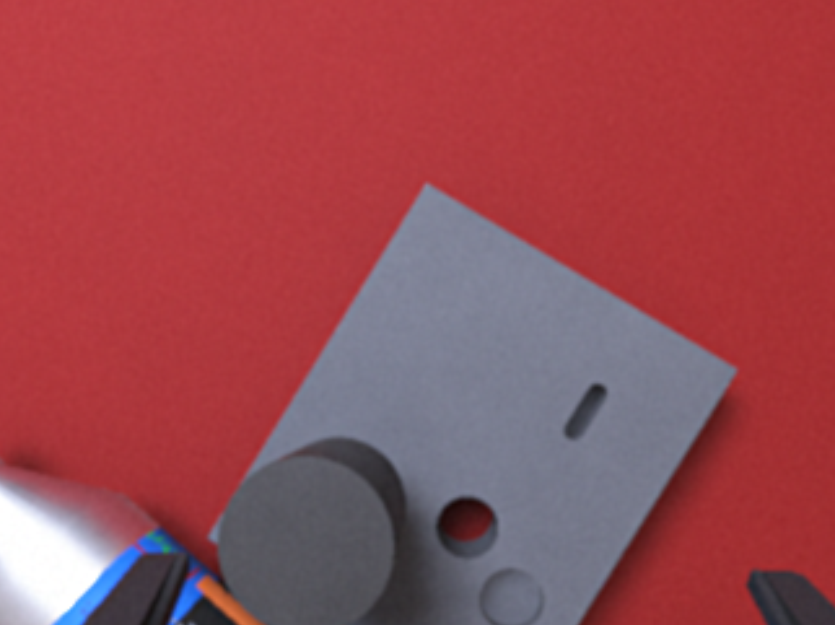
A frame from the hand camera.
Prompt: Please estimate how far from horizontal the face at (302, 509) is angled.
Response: 0 degrees

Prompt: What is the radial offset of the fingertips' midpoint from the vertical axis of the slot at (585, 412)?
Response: 57 mm

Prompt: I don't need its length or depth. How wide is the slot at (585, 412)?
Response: 8 mm

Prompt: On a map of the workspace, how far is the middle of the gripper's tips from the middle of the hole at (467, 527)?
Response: 27 mm

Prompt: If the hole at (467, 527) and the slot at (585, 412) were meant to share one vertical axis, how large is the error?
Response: 66 mm

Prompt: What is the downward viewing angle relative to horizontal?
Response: 84 degrees

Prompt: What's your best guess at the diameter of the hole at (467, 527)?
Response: 25 mm

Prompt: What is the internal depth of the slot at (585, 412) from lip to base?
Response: 11 mm

